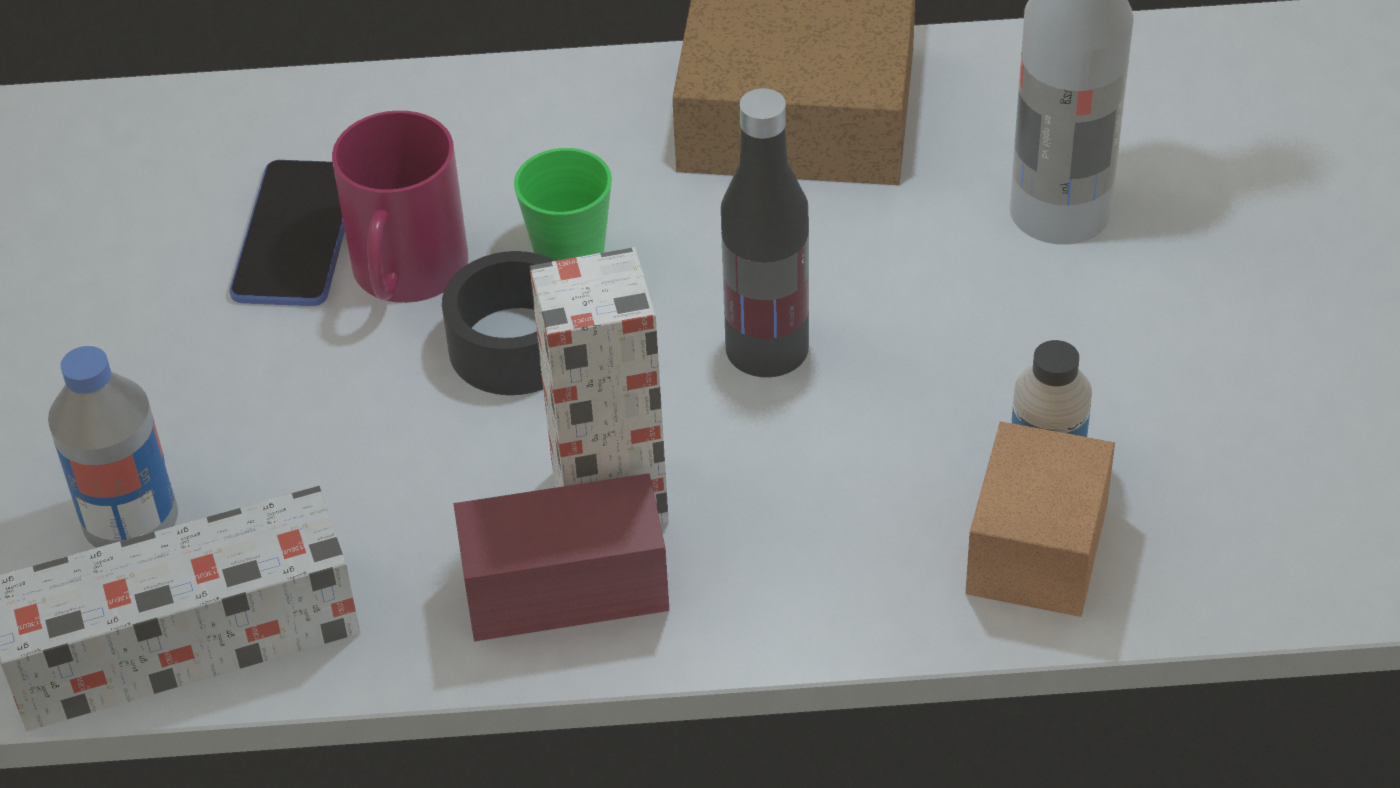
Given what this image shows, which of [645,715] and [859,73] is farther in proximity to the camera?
[859,73]

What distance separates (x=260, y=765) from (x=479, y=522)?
0.988m

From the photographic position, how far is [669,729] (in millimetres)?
2613

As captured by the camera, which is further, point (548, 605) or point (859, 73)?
point (859, 73)

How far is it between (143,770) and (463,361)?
0.924 m

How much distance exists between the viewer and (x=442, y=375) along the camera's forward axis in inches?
73.99

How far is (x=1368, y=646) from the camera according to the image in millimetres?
1693

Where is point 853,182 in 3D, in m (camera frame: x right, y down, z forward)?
(0.117, -0.161, 2.001)

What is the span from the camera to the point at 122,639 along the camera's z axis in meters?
1.648

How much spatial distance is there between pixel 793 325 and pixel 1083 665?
323 mm

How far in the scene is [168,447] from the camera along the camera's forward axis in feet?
6.040

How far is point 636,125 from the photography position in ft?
6.739

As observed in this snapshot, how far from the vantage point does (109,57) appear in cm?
334.3

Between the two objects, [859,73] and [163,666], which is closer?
[163,666]

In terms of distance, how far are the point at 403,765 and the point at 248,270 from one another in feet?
2.605

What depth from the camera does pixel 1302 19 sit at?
2.115m

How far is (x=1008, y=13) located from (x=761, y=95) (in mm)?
1684

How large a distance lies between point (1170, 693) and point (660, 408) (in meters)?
1.091

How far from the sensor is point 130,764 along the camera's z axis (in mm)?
2605

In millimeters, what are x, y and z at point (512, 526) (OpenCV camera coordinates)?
(-121, 86, 1696)

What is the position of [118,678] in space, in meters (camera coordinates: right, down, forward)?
(-0.370, 0.181, 1.673)
